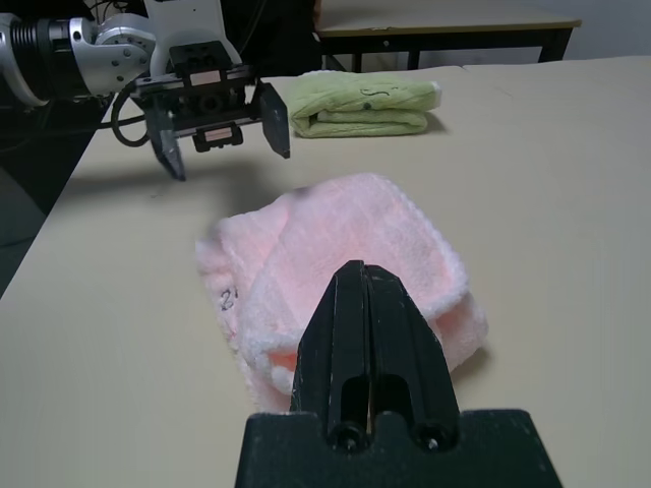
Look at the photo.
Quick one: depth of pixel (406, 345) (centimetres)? 8.5 cm
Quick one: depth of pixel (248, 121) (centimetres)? 29.3 cm
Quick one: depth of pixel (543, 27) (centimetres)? 115.7 cm
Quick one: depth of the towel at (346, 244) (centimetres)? 22.4 cm
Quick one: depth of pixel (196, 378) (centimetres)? 21.0 cm
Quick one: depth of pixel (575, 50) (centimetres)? 142.2 cm
